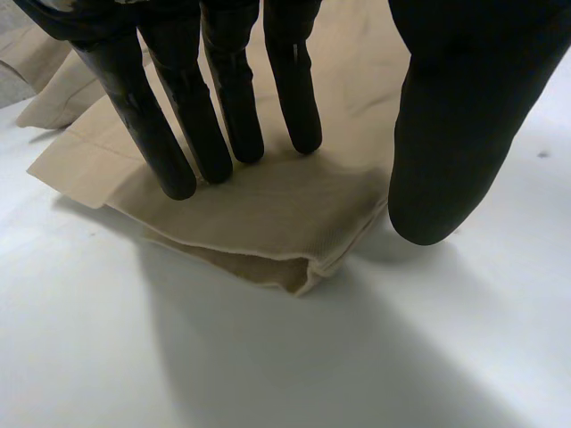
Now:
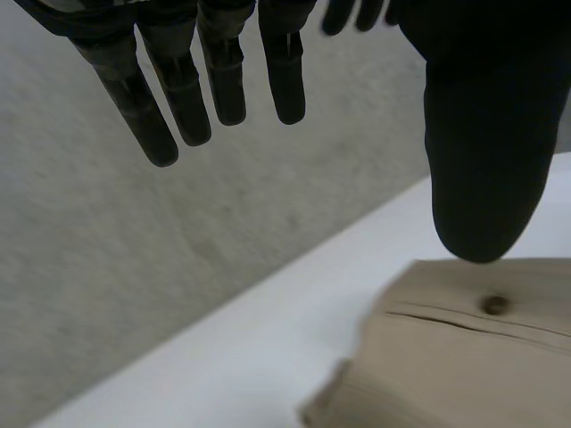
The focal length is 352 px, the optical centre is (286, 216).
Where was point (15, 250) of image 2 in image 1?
out of view
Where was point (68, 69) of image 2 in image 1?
out of view
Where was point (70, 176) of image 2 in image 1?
out of view
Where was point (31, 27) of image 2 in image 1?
out of view
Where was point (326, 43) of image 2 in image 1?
out of view
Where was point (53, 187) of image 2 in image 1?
out of view
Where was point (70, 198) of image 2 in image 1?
out of view
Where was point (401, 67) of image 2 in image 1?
out of view
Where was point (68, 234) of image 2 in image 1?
out of view
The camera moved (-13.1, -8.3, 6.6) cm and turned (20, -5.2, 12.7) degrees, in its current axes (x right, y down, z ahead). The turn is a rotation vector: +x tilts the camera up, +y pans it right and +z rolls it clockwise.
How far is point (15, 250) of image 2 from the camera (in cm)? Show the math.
Match in image 1: out of view, so can't triangulate
Estimated depth ≈ 49.9 cm
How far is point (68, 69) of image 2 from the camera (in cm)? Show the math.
Match in image 1: out of view, so can't triangulate
Estimated depth ≈ 52.0 cm
